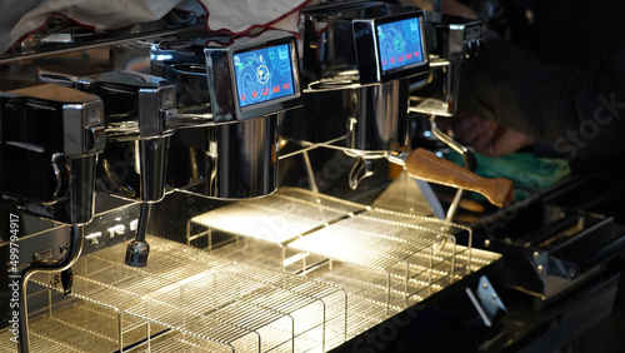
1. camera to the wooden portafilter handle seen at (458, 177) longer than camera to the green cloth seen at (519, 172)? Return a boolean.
False
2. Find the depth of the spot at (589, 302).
179.3 cm
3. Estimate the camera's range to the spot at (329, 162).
172.4 cm
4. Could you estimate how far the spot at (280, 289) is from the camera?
140.7 cm
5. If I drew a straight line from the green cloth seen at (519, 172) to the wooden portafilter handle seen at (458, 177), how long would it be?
50.4 cm
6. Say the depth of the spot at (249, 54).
129.4 cm
